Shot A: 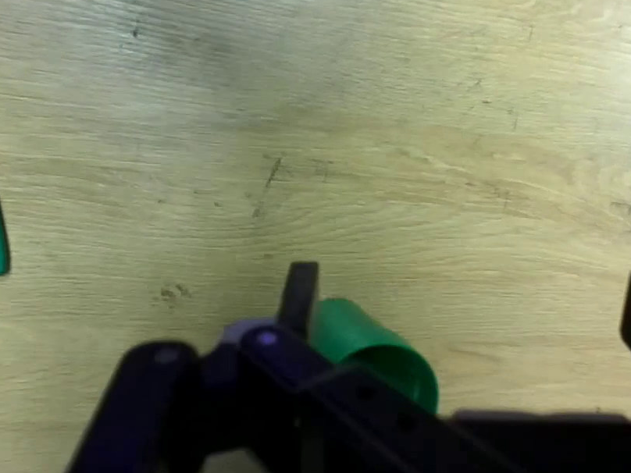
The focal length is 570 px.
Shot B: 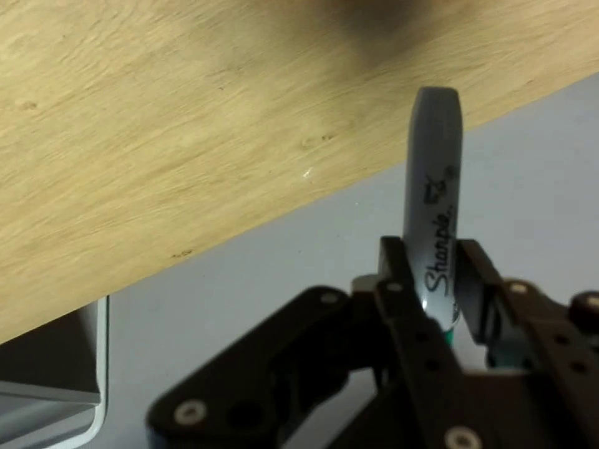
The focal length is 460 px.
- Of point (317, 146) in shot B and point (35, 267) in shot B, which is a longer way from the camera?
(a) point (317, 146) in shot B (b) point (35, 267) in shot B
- (b) point (35, 267) in shot B
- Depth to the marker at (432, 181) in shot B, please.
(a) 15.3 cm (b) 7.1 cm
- (a) 15.3 cm
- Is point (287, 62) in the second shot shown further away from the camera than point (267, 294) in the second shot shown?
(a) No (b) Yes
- (a) No
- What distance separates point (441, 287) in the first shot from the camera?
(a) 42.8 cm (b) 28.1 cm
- (a) 42.8 cm
